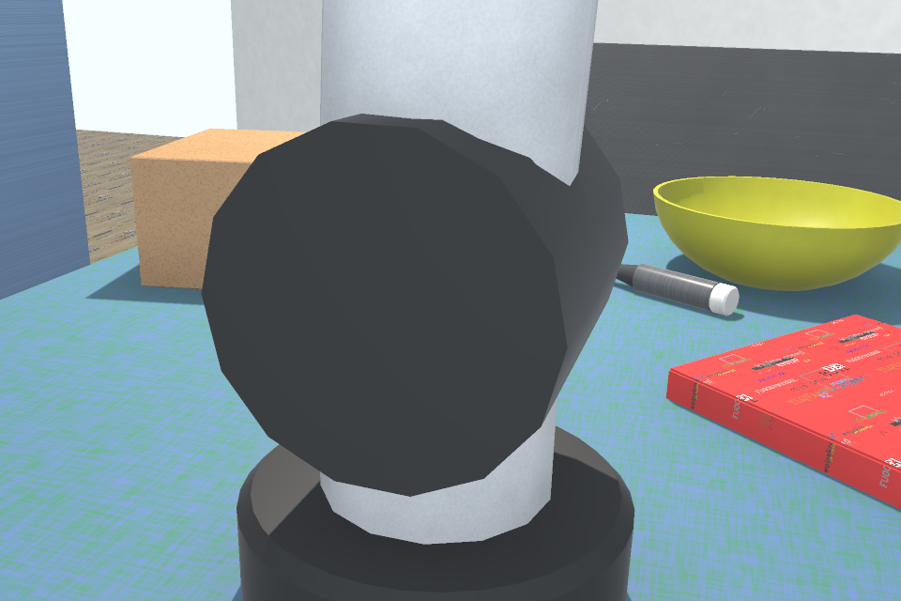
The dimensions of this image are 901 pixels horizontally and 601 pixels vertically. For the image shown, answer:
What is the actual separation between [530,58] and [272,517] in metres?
0.136

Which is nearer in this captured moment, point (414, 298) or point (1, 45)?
point (414, 298)

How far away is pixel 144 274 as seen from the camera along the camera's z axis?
53.8 centimetres

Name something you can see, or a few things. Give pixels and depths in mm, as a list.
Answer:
- bowl [773, 244]: 516 mm

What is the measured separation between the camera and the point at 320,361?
0.675ft

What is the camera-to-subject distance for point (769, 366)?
0.404 m

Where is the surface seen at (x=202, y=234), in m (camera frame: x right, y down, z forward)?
(-0.146, -0.039, 0.526)

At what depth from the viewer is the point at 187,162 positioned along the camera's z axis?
51.4 cm

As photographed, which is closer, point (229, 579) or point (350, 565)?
point (350, 565)

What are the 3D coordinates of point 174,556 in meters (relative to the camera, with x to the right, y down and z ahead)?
(-0.087, 0.080, 0.281)

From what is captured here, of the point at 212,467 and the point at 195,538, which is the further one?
the point at 212,467

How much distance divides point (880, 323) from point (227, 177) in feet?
1.196

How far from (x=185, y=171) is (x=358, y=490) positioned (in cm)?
33.4

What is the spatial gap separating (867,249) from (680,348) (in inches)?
5.70

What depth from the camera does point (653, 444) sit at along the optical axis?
361mm

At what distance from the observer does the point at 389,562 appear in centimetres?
22.1

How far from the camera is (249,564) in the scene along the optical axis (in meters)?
0.236

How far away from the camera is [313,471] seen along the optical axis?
26.3 centimetres
